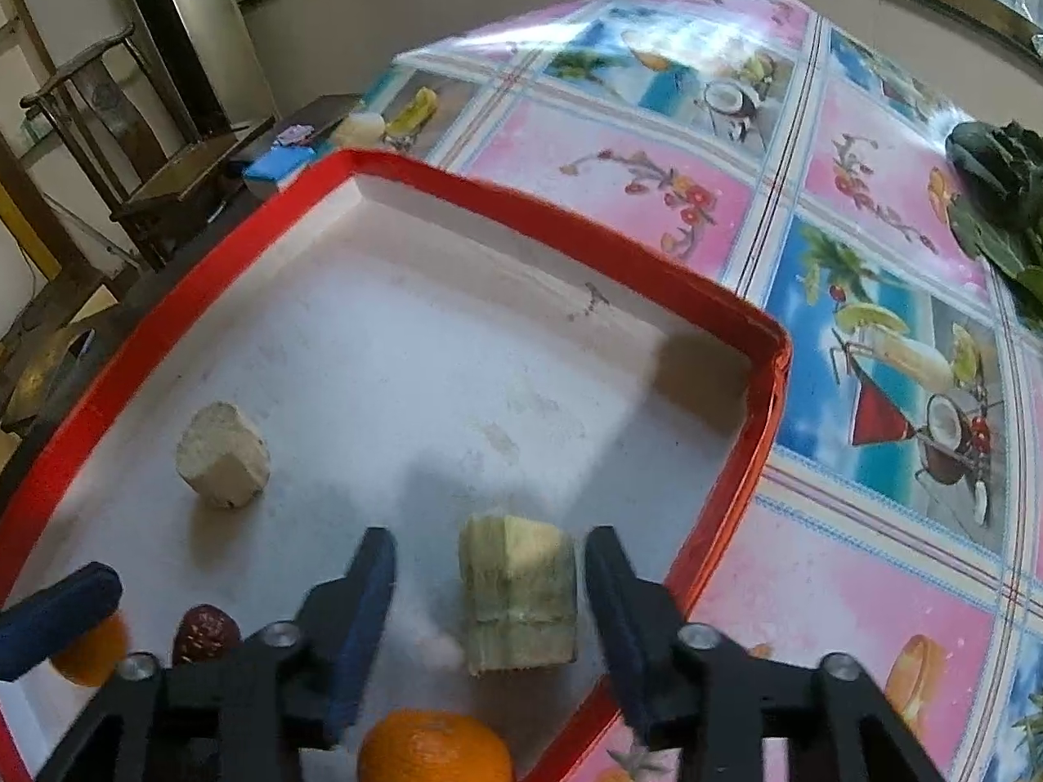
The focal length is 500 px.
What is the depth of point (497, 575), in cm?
10.0
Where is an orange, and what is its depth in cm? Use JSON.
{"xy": [431, 770], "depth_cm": 7.8}
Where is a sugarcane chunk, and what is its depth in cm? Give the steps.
Location: (517, 564)
Edge pixels: (465, 596), (575, 588)
Size in pixels = √((575 − 465)² + (596 − 588)²) = 110 px
True size ≈ 2.3 cm
Depth = focal length × true size ÷ size in pixels = 500 × 2.3 ÷ 110 = 10.5 cm
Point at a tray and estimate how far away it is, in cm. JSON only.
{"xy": [436, 346], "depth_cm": 16.3}
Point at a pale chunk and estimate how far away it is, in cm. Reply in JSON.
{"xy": [222, 457], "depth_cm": 12.8}
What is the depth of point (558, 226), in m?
0.15
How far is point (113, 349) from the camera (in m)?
0.22
